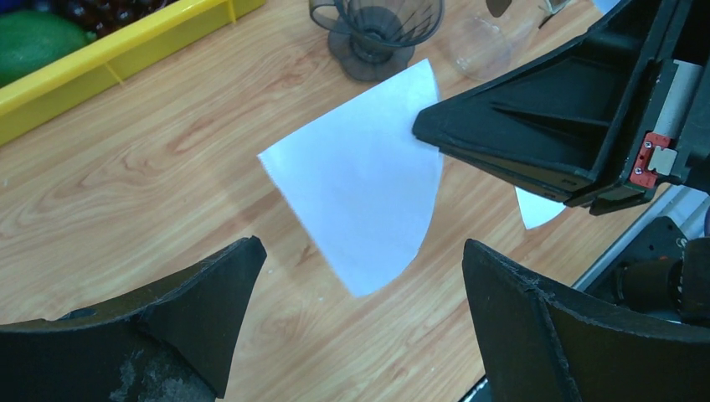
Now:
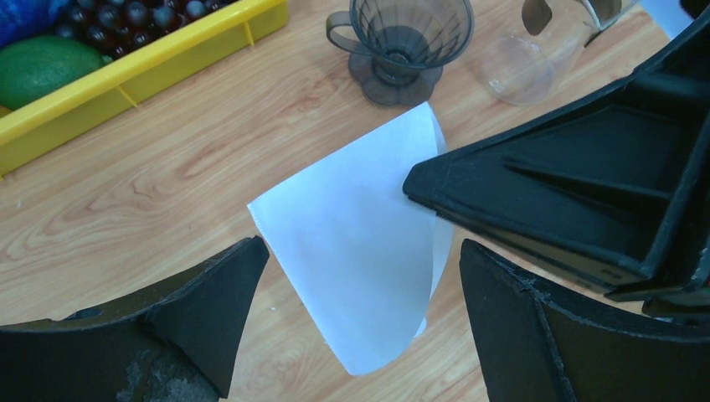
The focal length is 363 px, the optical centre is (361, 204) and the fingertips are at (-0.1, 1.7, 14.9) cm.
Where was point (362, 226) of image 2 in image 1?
[371, 164]
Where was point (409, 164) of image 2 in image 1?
[416, 110]
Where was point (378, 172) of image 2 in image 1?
[387, 119]
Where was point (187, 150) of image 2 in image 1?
[177, 126]
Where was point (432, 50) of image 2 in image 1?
[406, 30]
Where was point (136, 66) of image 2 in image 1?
[125, 43]
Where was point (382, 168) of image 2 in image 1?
[390, 115]
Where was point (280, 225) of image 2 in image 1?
[293, 170]
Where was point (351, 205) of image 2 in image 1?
[361, 147]
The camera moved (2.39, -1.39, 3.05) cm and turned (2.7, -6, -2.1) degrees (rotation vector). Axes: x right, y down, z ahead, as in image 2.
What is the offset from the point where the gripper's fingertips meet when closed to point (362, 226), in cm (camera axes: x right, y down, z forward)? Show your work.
Match in image 1: (371, 164)
Lens distortion: small
Without the rotation = (371, 164) rotated by (-2.7, 6, 2.1) degrees = (410, 182)
Parallax in x = 410 − 362 = 48 px
Pixels from centre = 410 − 361 = 49 px
Depth = (focal length × move right − pixels from centre × move ahead) / parallax = (363 × 2.39 − 49 × 3.05) / 48 = (867.57 − 149.45) / 48 = 718.12 / 48 = 15.0 cm
Right of the camera = (x − centre x) × depth / focal length = (362 − 361) × 15.0 / 363 = 0.0 cm
Down from the camera = (y − centre y) × depth / focal length = (226 − 204) × 15.0 / 363 = 0.9 cm
Offset = (right, down, depth) − fingertips = (0.0, 0.9, 15.0) − (-0.1, 1.7, 14.9) = (0.1, -0.8, 0.1) cm
Between the fingers? maybe
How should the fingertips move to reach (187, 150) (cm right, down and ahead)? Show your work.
Match in image 1: (177, 126)
Lens distortion: small
Without the rotation = (177, 126) rotated by (-2.7, 6, 2.1) degrees = (226, 141)
Parallax in x = 226 − 187 = 39 px
Pixels from centre = 226 − 361 = -135 px
Depth = (focal length × move right − pixels from centre × move ahead) / parallax = (363 × 2.39 − (-135) × 3.05) / 39 = (867.57 − (-411.75)) / 39 = 1279.32 / 39 = 32.8 cm
Right of the camera = (x − centre x) × depth / focal length = (187 − 361) × 32.8 / 363 = -15.7 cm
Down from the camera = (y − centre y) × depth / focal length = (150 − 204) × 32.8 / 363 = -4.9 cm
Offset = (right, down, depth) − fingertips = (-15.7, -4.9, 32.8) − (-0.1, 1.7, 14.9) = (-15.6, -6.6, 17.9) cm
Between the fingers? no
